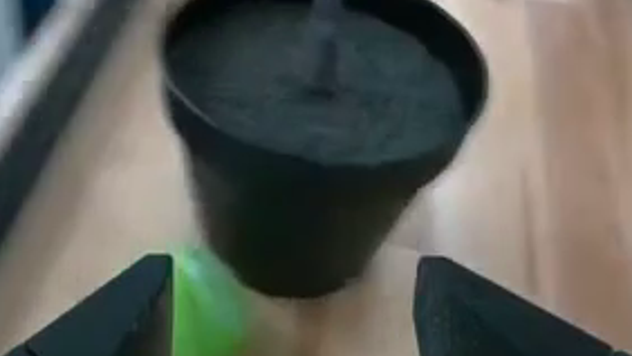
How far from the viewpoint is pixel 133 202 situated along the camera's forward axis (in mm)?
317

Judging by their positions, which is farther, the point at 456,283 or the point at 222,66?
the point at 222,66

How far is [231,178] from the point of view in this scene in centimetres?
23.3

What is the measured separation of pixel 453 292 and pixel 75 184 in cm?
25.8

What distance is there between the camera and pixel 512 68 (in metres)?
0.433

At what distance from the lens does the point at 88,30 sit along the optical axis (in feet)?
1.274

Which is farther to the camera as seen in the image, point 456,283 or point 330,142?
point 330,142

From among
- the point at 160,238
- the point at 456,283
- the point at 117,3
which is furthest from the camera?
the point at 117,3

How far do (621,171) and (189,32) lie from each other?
23.4 centimetres

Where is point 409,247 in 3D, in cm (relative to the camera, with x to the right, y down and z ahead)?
(3.9, 3.0, 32.2)

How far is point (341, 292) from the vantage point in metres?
0.299

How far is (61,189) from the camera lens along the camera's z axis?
1.036 feet

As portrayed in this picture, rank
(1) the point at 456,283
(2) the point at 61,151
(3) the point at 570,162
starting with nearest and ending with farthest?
(1) the point at 456,283 → (2) the point at 61,151 → (3) the point at 570,162

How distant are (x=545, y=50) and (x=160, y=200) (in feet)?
0.856

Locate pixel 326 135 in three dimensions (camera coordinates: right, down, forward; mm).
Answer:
(3, -15, 249)

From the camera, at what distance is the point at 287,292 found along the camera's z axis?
28.8cm

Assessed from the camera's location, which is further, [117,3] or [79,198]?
[117,3]

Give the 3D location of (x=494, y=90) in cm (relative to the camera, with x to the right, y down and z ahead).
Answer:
(9.7, -4.9, 41.4)

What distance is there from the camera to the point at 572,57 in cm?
45.0

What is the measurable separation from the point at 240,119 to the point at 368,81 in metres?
0.055

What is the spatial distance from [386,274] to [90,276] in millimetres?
122

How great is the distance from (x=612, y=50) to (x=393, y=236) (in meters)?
0.227

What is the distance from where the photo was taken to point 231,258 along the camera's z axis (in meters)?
0.283
